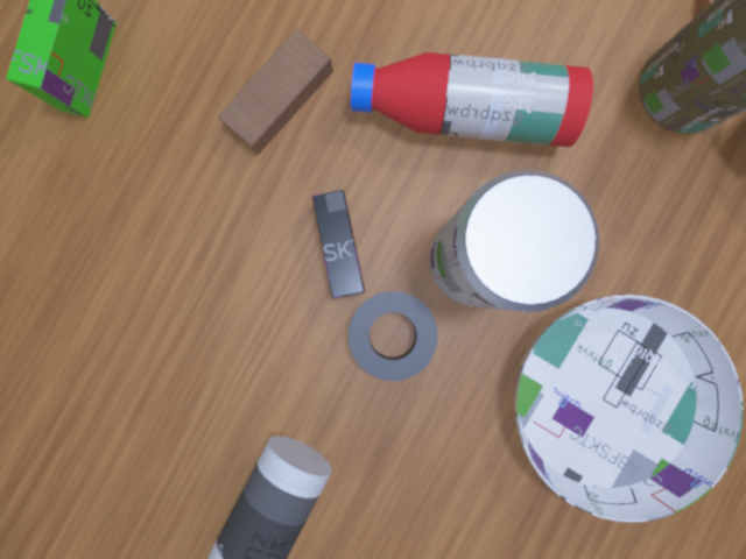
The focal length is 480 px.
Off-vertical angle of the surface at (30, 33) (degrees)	90
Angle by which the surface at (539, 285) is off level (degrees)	0
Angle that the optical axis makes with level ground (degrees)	88
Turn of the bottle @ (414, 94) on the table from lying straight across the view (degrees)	6
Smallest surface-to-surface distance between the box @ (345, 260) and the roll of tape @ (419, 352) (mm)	5
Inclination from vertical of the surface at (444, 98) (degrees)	63
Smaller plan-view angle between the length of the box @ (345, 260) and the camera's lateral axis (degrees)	78
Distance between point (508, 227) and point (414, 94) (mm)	126
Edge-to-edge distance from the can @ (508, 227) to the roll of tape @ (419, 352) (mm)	16
